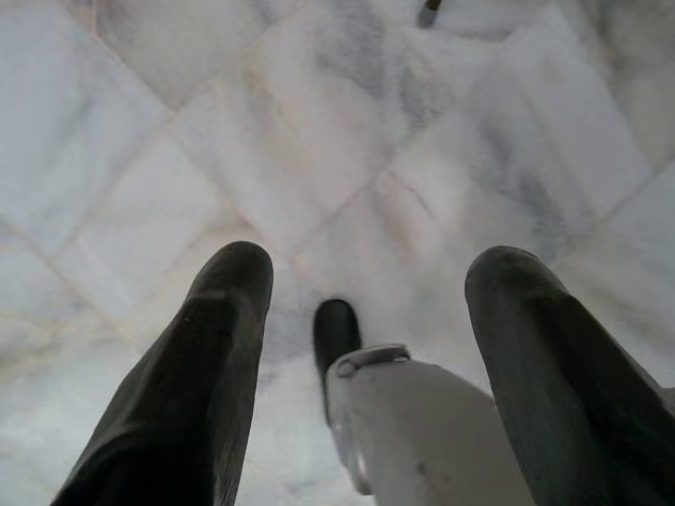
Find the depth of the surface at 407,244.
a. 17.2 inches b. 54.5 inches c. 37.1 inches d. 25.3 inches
d. 25.3 inches
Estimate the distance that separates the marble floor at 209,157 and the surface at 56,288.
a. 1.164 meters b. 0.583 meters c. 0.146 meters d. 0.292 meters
d. 0.292 meters
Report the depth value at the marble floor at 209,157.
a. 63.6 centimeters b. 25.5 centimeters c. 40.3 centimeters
a. 63.6 centimeters
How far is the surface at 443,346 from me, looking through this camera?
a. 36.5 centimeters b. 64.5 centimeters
b. 64.5 centimeters
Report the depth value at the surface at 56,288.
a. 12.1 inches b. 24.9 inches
b. 24.9 inches
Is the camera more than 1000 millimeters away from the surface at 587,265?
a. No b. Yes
a. No
